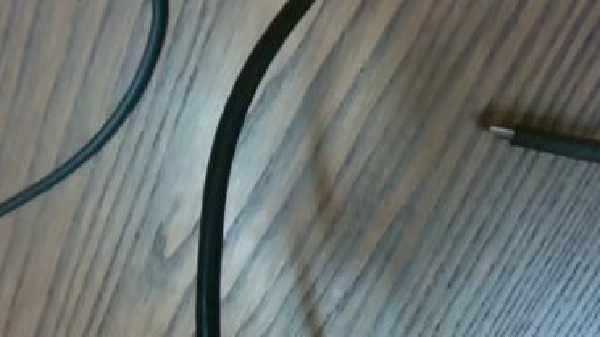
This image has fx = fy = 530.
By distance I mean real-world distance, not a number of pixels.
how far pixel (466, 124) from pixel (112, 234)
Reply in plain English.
approx 4.8 in
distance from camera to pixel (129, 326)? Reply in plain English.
About 7.1 in.
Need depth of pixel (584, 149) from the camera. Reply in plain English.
Maybe 6.1 in.
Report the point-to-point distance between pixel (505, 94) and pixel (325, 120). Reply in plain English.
Estimated: 2.1 in.
